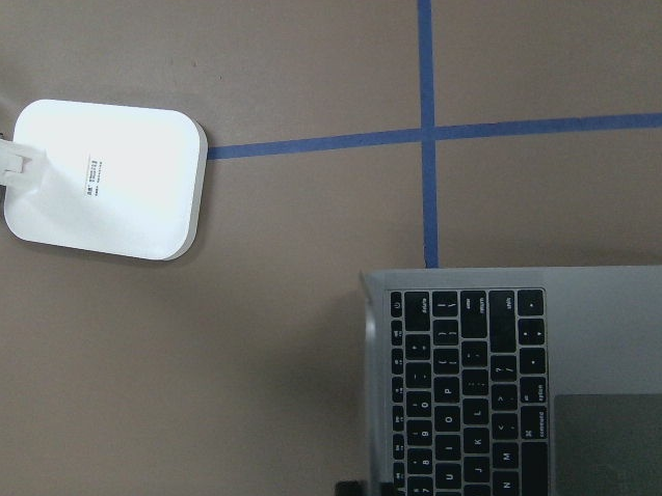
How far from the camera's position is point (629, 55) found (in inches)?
12.91

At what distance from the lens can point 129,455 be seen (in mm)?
392

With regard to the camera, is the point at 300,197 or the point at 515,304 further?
the point at 300,197

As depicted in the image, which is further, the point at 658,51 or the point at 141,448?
the point at 141,448

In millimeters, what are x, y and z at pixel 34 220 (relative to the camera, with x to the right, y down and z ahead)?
(-249, -23, 405)

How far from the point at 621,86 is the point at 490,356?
0.21 meters

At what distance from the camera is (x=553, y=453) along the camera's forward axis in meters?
0.32

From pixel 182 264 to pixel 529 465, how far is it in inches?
11.53

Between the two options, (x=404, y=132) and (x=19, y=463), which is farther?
(x=19, y=463)

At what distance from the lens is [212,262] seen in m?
0.38

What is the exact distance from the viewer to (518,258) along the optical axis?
339 millimetres

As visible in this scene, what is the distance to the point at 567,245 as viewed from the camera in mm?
333

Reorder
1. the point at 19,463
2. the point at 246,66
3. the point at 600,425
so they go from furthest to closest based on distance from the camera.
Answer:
the point at 19,463 > the point at 246,66 > the point at 600,425

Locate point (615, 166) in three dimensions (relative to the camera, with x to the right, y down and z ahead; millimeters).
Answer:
(194, -56, 328)

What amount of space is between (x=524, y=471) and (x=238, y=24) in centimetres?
39.2

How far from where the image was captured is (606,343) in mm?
317

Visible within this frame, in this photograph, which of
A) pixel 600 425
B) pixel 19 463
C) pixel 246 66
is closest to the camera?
pixel 600 425

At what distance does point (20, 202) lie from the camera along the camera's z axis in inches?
16.06

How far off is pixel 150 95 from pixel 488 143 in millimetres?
273

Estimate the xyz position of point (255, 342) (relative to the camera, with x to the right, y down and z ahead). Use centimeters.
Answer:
(-5.9, 7.4, 37.5)

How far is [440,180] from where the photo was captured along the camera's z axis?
1.153ft

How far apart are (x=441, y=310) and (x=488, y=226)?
0.227 ft

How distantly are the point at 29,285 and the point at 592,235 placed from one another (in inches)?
17.74
